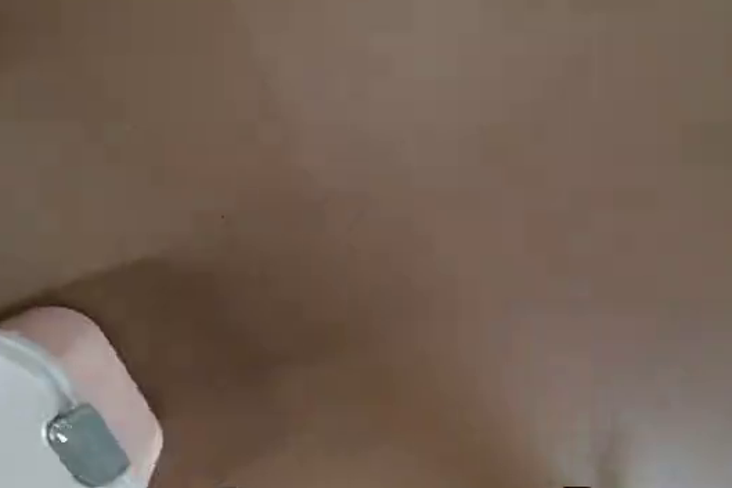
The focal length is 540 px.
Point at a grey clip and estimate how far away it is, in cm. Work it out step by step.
Pixel: (89, 445)
Endpoints: (61, 412), (112, 481)
Size in the image = sqrt((112 - 61)^2 + (481 - 412)^2) = 86 px
Physical size: about 7.0 cm
Depth = focal length * physical size / size in the image = 540 * 7.0 / 86 = 44.0 cm
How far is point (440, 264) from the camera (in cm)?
53.1
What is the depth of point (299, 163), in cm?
47.2
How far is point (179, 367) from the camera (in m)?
0.519
